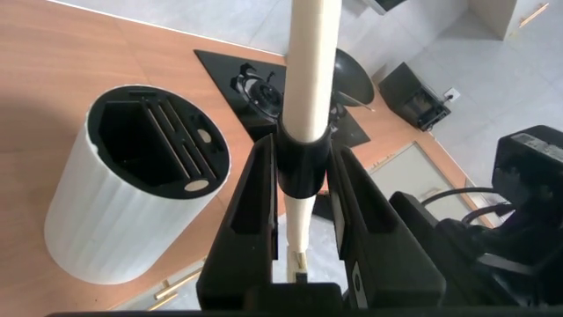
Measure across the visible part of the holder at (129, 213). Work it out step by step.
True size ≈ 21.4 cm
Edges: (100, 283), (178, 96)
Size in pixels = √((178 − 100)² + (283 − 96)²) = 203 px
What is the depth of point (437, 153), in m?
1.63
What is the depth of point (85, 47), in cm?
49.9
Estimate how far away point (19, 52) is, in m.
0.41
